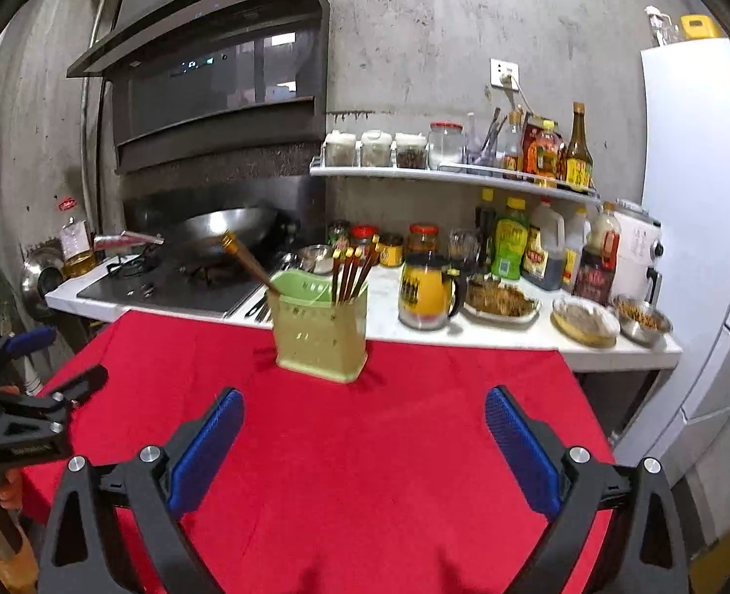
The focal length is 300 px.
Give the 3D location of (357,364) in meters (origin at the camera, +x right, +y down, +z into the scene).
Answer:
(-0.011, 0.104, 0.459)

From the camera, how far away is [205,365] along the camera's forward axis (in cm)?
45.7

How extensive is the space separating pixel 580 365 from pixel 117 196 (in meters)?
1.718

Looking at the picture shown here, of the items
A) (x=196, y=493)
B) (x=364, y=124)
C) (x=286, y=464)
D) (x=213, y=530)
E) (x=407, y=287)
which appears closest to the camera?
(x=196, y=493)

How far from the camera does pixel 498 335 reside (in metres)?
0.564

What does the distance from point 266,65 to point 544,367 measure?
101.6 centimetres

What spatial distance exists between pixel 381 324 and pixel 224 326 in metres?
0.320

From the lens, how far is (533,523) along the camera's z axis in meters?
0.220

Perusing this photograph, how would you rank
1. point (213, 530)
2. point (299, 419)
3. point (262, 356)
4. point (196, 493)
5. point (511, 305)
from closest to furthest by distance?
1. point (196, 493)
2. point (213, 530)
3. point (299, 419)
4. point (262, 356)
5. point (511, 305)

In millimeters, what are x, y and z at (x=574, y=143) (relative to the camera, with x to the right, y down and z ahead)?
(569, -421, 601)

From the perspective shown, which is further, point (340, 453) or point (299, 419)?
point (299, 419)

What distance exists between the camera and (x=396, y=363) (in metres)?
0.487

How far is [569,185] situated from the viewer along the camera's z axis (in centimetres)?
63.5

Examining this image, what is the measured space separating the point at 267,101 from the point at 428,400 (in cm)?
86.0

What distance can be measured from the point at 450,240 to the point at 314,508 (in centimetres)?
74.1

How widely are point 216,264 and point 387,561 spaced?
0.747 metres

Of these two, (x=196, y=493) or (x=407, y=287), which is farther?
(x=407, y=287)

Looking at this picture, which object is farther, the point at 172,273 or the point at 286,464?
the point at 172,273

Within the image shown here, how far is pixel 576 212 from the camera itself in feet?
2.306

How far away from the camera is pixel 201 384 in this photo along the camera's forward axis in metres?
0.417

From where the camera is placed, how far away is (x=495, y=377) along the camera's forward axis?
446mm

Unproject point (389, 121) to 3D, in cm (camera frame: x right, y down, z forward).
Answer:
(6.8, -49.7, 75.4)

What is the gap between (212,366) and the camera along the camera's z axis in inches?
17.92
